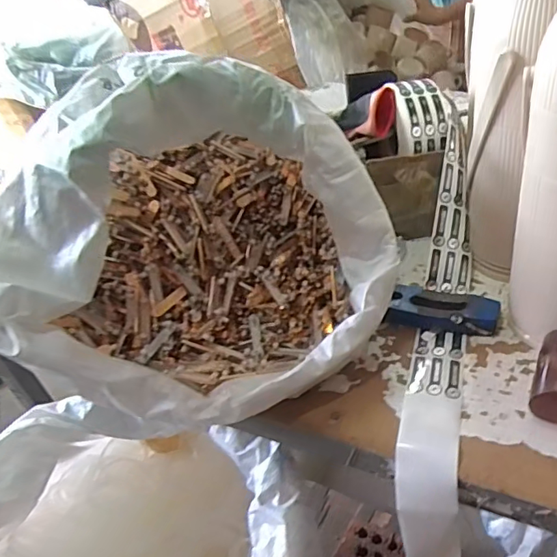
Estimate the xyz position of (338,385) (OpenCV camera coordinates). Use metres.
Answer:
(0.066, 0.115, 0.530)

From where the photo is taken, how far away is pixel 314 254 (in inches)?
24.91

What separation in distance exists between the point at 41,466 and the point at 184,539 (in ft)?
0.64

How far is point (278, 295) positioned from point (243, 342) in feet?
0.22

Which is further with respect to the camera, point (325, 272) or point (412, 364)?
point (325, 272)

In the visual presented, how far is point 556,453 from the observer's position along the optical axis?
0.41 m

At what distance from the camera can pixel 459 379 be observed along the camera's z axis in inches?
19.67

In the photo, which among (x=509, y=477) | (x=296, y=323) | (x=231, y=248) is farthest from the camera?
(x=231, y=248)

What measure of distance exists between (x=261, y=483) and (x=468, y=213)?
1.399ft

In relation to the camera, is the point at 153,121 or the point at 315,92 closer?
the point at 153,121

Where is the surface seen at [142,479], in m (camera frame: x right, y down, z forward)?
(-0.171, 0.269, 0.703)

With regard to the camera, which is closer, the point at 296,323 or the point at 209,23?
the point at 296,323

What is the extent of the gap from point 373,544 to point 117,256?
660 millimetres

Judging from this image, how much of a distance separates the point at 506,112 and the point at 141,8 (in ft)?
5.21

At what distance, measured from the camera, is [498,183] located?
0.59 metres

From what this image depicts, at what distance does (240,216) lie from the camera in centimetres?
67.0

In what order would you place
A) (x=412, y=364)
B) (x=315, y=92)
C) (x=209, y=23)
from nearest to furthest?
(x=412, y=364) → (x=315, y=92) → (x=209, y=23)

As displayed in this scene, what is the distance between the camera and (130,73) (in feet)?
2.12

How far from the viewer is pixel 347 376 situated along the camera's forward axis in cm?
54.1

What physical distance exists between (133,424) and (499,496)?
0.45 metres

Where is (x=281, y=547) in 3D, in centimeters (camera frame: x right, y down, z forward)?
(0.5, 29.4, 54.0)

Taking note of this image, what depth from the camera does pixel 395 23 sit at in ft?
6.42

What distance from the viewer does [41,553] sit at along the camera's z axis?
65.5 centimetres
